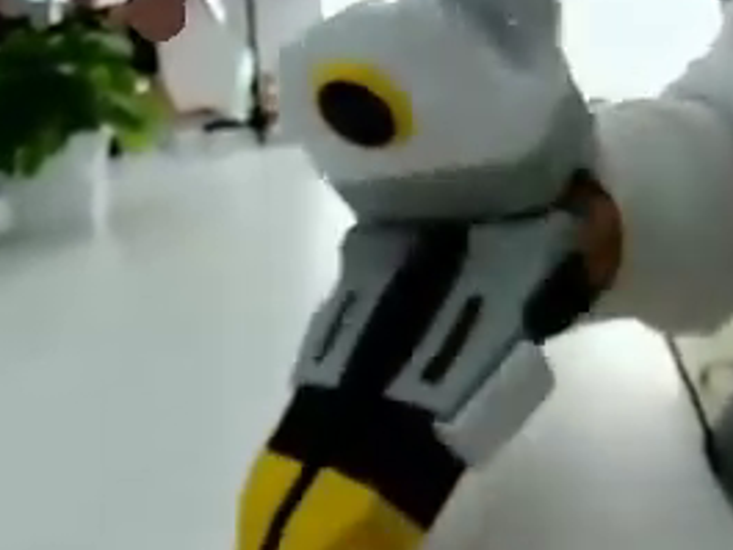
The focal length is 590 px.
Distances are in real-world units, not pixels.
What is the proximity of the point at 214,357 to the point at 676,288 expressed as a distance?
0.775ft

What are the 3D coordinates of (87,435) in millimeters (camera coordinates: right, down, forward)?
(-125, 69, 235)

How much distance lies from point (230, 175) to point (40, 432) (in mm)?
960

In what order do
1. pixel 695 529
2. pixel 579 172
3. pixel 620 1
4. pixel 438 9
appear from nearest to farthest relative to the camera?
pixel 438 9 < pixel 579 172 < pixel 695 529 < pixel 620 1

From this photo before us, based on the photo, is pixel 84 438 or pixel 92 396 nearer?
pixel 84 438

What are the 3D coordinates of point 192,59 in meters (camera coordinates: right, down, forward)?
(-0.605, -0.838, 2.052)

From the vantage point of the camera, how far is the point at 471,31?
0.438 ft

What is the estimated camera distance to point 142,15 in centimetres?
193.7

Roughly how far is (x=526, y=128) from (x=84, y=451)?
8.31 inches

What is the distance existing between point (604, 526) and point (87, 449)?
0.214 metres

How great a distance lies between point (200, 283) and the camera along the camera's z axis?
17.77 inches

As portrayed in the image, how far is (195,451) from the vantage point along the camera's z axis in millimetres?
227

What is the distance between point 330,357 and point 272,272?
322mm

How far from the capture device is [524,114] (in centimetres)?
13.7

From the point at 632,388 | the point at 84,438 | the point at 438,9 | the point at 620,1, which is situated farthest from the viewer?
the point at 620,1

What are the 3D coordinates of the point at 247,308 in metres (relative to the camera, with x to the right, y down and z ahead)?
(-0.081, 0.022, 0.397)

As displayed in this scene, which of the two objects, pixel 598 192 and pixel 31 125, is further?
pixel 31 125

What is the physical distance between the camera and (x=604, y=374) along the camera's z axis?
31.2cm

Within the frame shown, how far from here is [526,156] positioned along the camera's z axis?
141mm

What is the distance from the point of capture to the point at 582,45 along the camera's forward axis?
15.536 feet

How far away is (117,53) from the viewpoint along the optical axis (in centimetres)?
67.1

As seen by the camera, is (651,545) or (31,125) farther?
(31,125)

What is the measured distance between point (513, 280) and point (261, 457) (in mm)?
82
